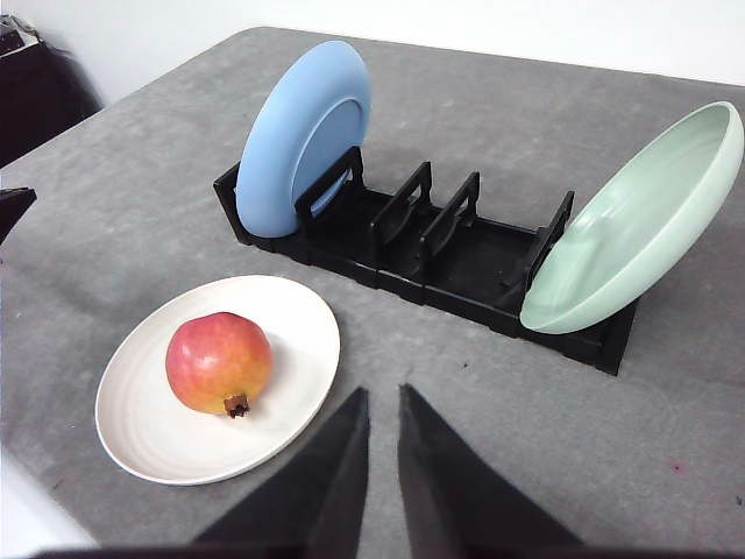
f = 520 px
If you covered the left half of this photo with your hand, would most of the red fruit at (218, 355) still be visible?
No
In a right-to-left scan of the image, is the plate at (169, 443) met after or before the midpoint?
After
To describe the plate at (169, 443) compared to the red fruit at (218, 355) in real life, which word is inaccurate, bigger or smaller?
Smaller
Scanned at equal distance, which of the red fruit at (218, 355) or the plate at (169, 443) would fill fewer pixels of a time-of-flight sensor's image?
The red fruit
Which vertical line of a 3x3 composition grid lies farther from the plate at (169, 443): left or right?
Right
